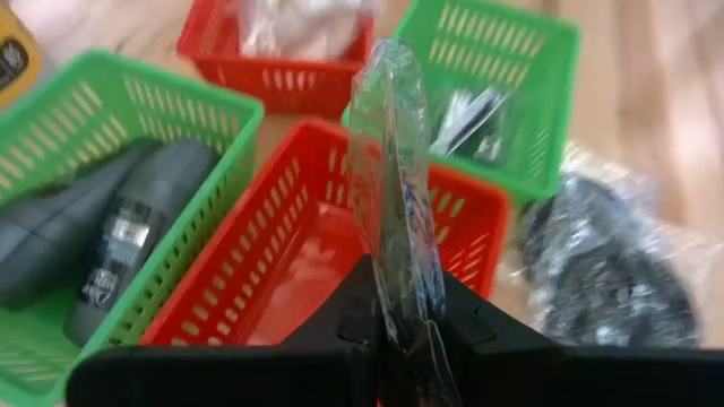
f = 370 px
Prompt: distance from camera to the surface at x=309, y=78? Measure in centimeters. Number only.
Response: 22.9

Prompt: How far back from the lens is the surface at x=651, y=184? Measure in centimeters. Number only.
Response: 25.6

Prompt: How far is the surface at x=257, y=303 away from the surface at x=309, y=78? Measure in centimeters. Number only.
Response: 13.8

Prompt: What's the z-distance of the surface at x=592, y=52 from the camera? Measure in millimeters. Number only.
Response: 327

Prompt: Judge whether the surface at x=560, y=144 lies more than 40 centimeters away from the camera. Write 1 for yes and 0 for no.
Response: 0

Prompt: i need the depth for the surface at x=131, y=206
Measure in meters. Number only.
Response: 0.172

